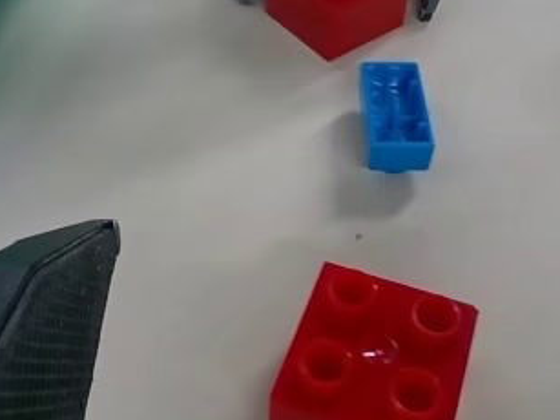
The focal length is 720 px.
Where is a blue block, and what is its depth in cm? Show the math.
Pixel: (398, 134)
Edges: (363, 119), (428, 112)
Apparent size = sqrt((428 - 363)^2 + (119 - 112)^2) = 65 px
Physical size ≈ 1.6 cm
Depth = focal length * physical size / apparent size = 720 * 1.6 / 65 = 17.7 cm
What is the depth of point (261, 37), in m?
0.219
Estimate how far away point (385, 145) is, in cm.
17.4
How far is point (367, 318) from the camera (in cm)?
13.3
